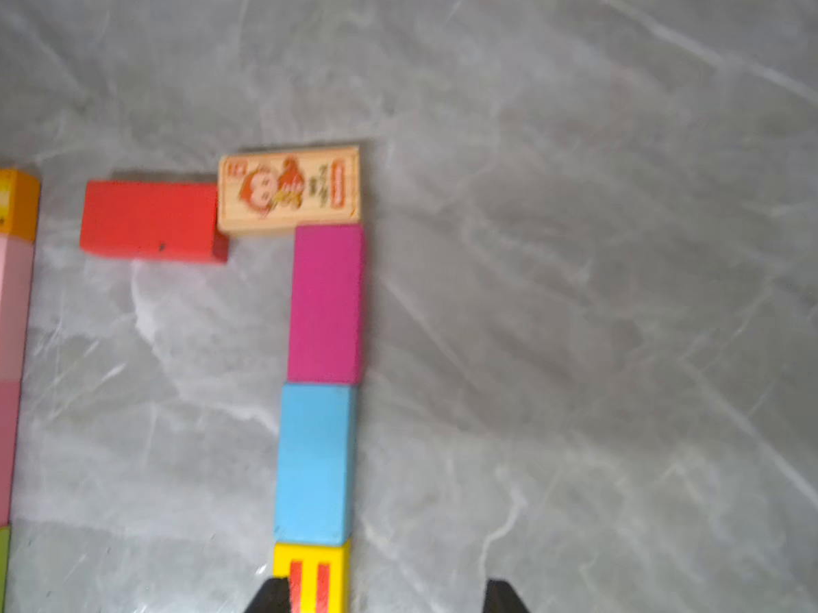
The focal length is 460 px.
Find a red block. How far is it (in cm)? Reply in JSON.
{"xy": [146, 220], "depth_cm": 19.6}
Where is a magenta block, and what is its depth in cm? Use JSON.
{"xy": [325, 280], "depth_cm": 18.6}
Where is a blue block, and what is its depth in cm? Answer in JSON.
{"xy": [316, 454], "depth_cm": 18.2}
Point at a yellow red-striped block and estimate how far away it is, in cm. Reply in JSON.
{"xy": [316, 568], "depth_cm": 17.8}
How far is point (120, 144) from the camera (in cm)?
21.7
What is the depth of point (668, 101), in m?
0.19
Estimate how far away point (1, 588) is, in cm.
20.2
